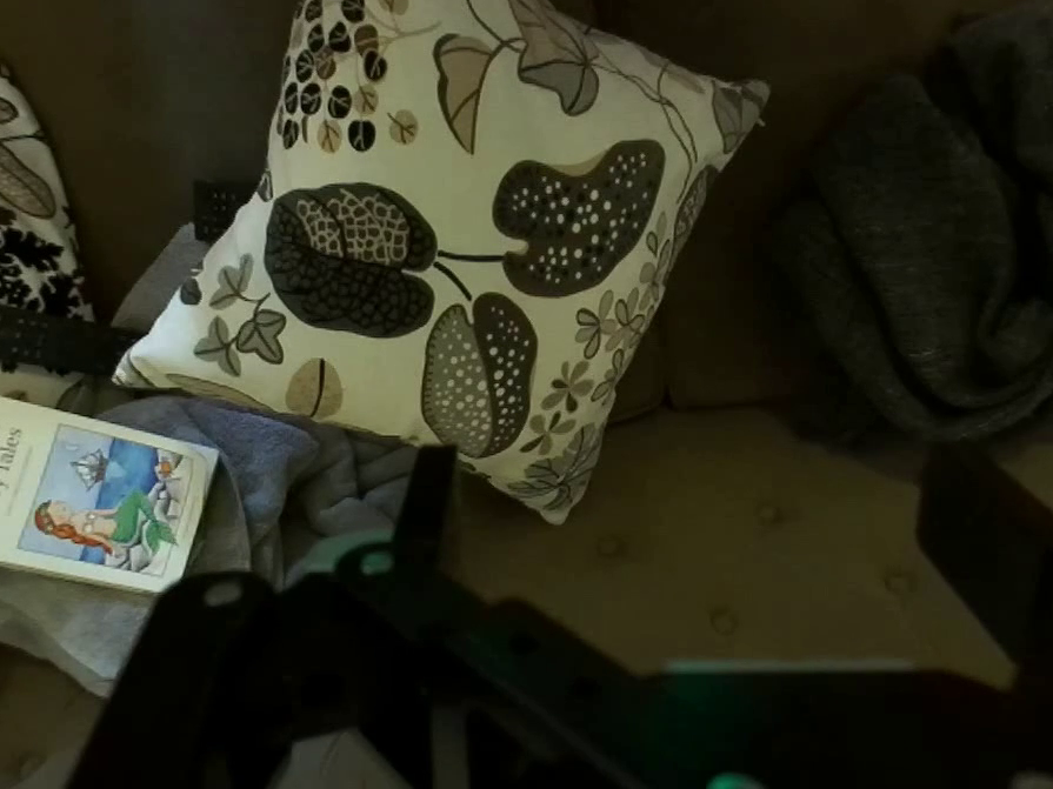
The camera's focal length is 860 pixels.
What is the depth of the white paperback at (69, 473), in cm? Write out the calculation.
Actual span ≈ 12.6 cm
Opposite edges: (45, 573), (84, 417)
Span in pixels = √((84 - 45)² + (573 - 417)²) = 161 px
Distance = focal length × actual span / span in pixels = 860 × 12.6 / 161 = 67.3 cm
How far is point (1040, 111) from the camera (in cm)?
73.5
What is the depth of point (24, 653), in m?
0.849
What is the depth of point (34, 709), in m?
0.802
